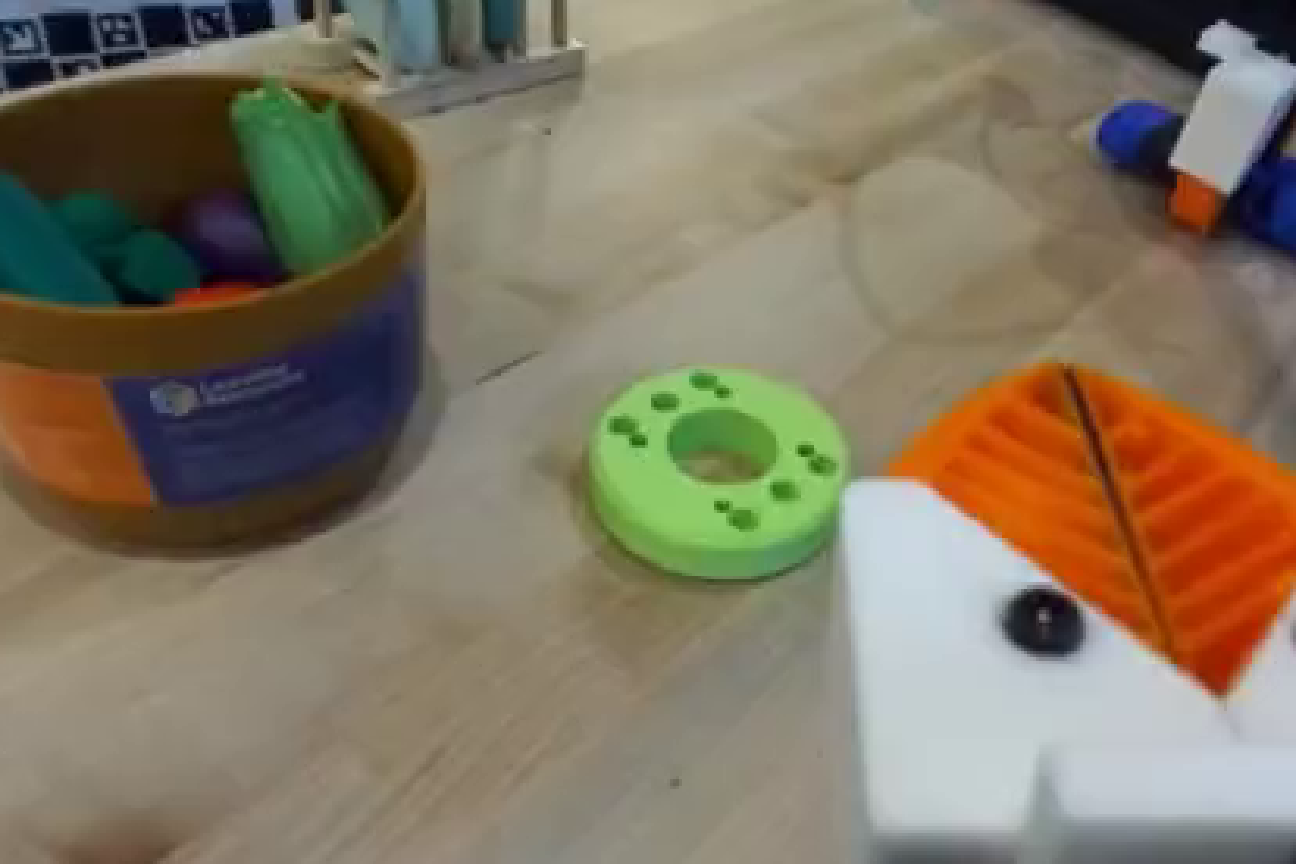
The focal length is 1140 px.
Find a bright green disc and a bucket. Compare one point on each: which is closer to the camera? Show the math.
Bright green disc: at (715, 449), depth ≈ 41.0 cm
Bucket: at (198, 421), depth ≈ 30.7 cm
Comparison: 30.7 < 41.0
Answer: bucket
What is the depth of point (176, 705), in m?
0.304
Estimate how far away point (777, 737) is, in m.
0.322
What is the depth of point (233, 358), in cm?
29.7
